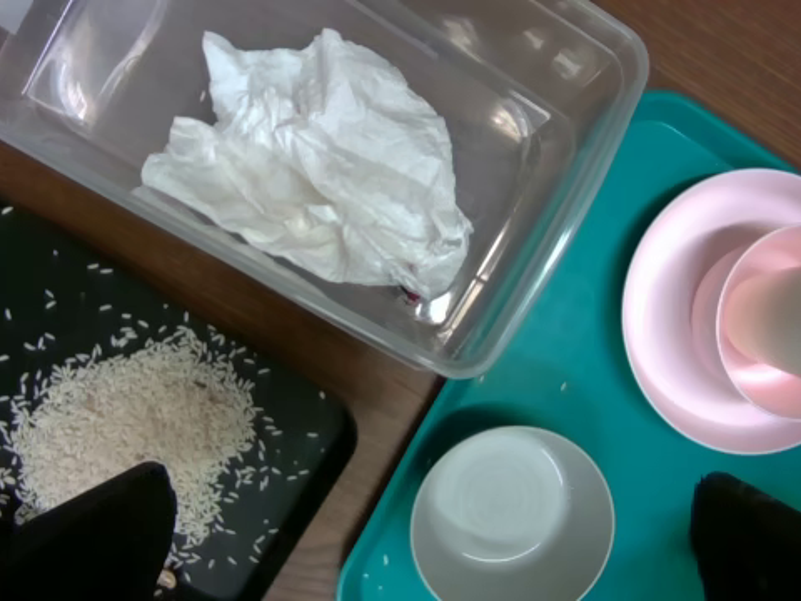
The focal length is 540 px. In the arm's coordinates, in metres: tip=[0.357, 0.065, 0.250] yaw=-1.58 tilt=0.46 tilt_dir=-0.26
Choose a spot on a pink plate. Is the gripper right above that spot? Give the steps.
Pink plate: pixel (751, 201)
Spot straight below the gripper: (385, 348)
Offset right in the picture ≈ 0.244 m
Offset up in the picture ≈ 0.099 m
Picture right, in the arm's axes = (cos(yaw), sin(yaw)) = (cos(-1.58), sin(-1.58)) = (-0.009, -1.000)
Picture up, in the arm's axes = (-sin(yaw), cos(yaw)) = (1.000, -0.009)
Move = offset right * picture right + offset up * picture up = 0.244 * (-0.009, -1.000) + 0.099 * (1.000, -0.009) = (0.097, -0.245) m
Goal = tip + move = (0.357, 0.065) + (0.097, -0.245) = (0.454, -0.180) m
Length of the move = sqrt(0.097^2 + (-0.245)^2) = 0.264 m
Lined up (within 0.02 m)? 0.264 >= 0.02, so no
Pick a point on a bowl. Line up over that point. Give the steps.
Bowl: pixel (513, 515)
Spot straight below the gripper: (385, 348)
Offset right in the picture ≈ 0.085 m
Offset up in the picture ≈ -0.111 m
Picture right, in the arm's axes = (cos(yaw), sin(yaw)) = (cos(-1.58), sin(-1.58)) = (-0.009, -1.000)
Picture up, in the arm's axes = (-sin(yaw), cos(yaw)) = (1.000, -0.009)
Move = offset right * picture right + offset up * picture up = 0.085 * (-0.009, -1.000) + (-0.111) * (1.000, -0.009) = (-0.112, -0.084) m
Goal = tip + move = (0.357, 0.065) + (-0.112, -0.084) = (0.245, -0.019) m
Length of the move = sqrt((-0.112)^2 + (-0.084)^2) = 0.140 m
Lined up to begin with (within 0.02 m)? 0.140 >= 0.02, so no
